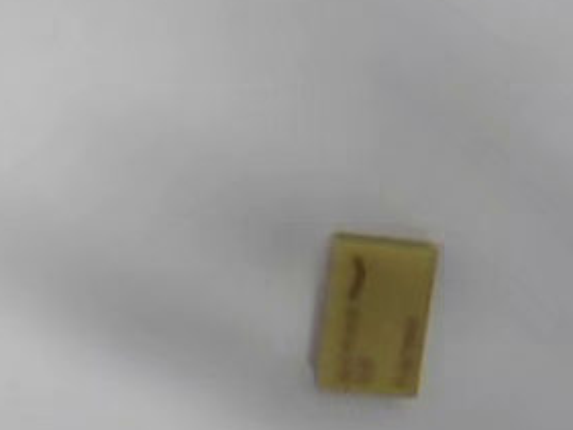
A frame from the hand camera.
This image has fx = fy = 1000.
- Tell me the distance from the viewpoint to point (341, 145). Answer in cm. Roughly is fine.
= 21
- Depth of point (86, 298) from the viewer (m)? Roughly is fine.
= 0.21
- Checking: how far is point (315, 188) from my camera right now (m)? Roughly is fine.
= 0.21
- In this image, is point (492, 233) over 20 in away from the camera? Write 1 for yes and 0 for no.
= 0
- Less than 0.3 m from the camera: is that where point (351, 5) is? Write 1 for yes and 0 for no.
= 1
